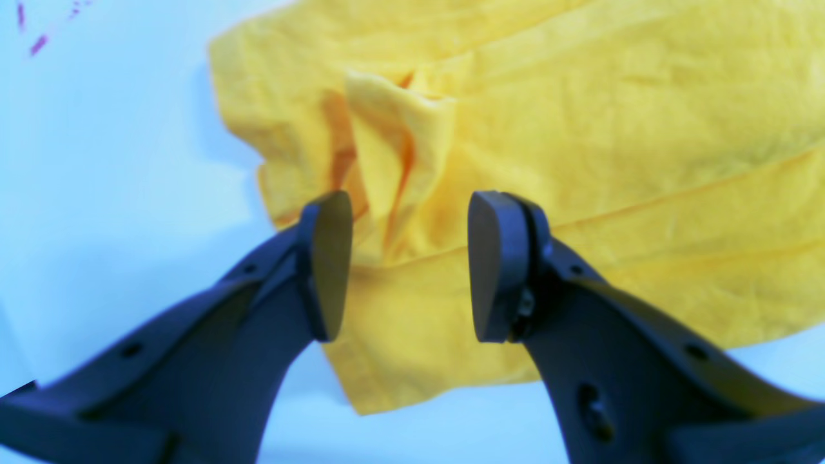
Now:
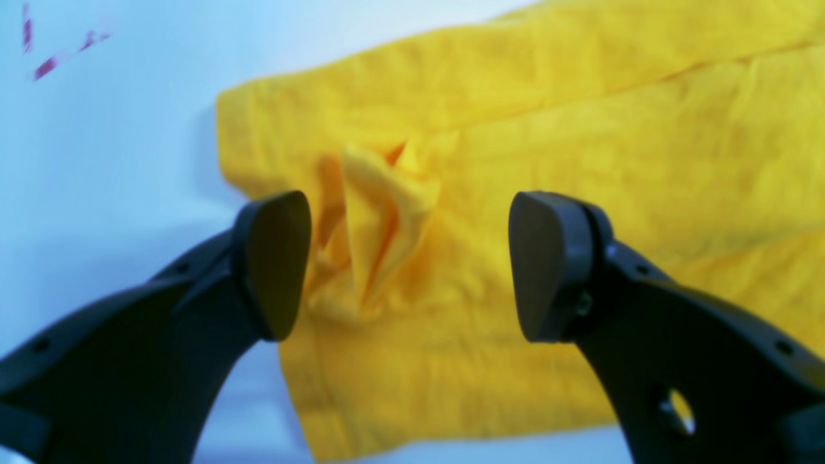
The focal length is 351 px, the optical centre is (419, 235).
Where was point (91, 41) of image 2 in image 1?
[78, 6]
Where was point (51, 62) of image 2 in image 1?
[45, 36]
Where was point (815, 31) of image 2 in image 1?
out of view
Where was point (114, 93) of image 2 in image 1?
[108, 58]
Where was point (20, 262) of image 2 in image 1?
[50, 248]
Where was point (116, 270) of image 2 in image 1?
[138, 244]
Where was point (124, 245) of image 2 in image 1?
[142, 217]
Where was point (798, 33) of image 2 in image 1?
out of view
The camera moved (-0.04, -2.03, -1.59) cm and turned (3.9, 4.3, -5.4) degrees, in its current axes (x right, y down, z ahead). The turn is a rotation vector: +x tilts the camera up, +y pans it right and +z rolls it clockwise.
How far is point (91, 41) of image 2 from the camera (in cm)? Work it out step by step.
In image 1: (78, 6)
Lens distortion: too large to triangulate
Depth by eye: about 20.5 cm
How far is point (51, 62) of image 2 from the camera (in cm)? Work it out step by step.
In image 1: (45, 36)
Lens distortion: too large to triangulate
Depth by eye: about 21.5 cm
